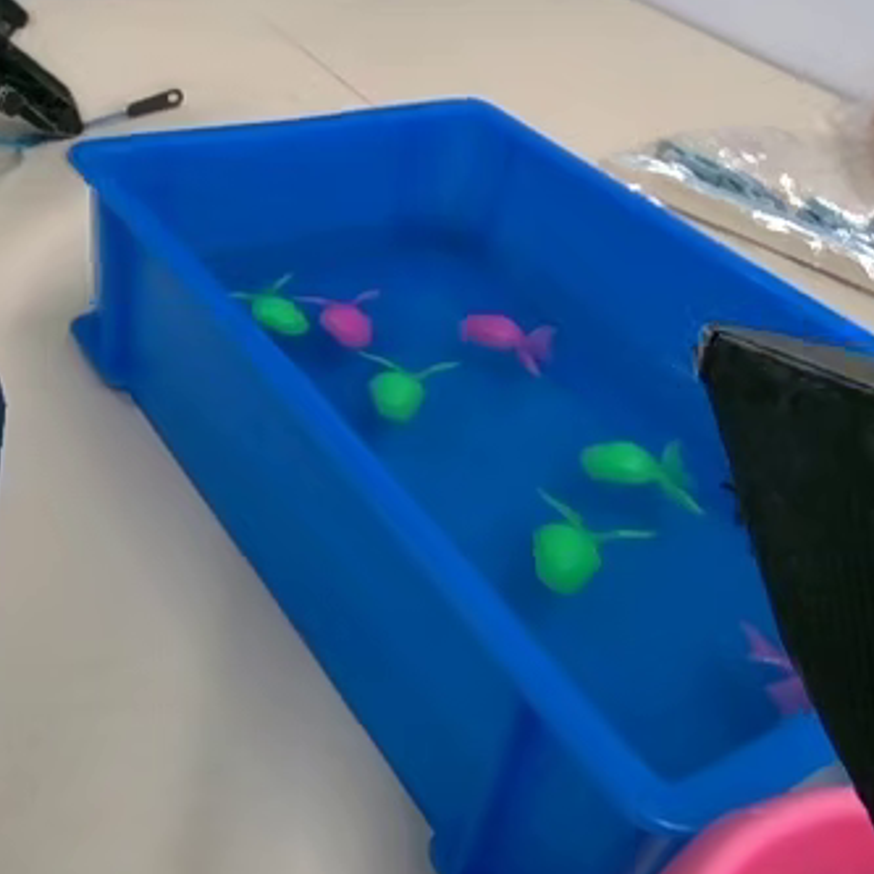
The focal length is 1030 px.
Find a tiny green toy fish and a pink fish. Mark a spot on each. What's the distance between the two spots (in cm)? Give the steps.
Tiny green toy fish: pixel (610, 463), depth ~ 34.3 cm
Pink fish: pixel (489, 332), depth ~ 40.8 cm
Difference across the image ~ 5.3 cm
Depth difference = 40.8 - 34.3 = 6.5 cm
Total distance = sqrt(difference across the image**2 + depth difference**2) = sqrt(5.3**2 + 6.5**2) = 8.4 cm
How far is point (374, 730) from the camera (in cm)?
26.2
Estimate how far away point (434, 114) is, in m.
0.405
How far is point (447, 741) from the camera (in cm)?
23.3
